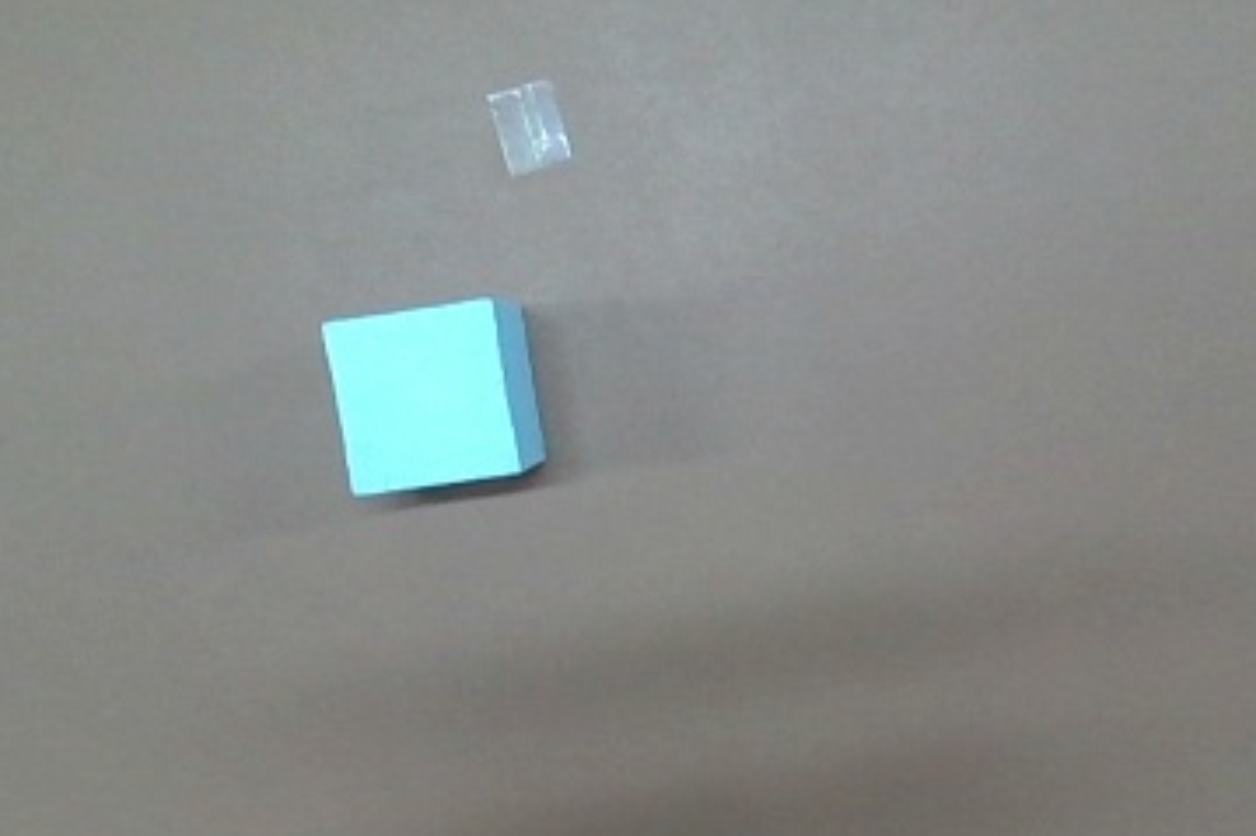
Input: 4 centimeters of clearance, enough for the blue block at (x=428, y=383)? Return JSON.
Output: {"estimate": false}
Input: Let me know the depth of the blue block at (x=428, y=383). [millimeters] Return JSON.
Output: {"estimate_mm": 462}
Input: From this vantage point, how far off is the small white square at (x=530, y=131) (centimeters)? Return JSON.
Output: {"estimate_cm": 49.0}
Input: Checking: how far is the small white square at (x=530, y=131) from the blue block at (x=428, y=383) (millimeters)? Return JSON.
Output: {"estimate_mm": 105}
